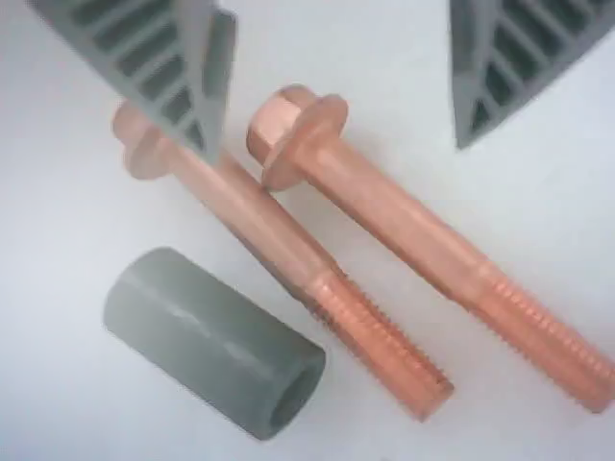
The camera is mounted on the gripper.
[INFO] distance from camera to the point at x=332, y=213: 17 centimeters
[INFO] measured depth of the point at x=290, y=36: 15 centimeters
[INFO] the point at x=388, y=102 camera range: 16 centimeters
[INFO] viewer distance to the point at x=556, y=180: 17 centimeters
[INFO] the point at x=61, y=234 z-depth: 16 centimeters
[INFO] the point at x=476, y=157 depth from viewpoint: 16 centimeters
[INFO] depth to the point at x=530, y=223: 17 centimeters
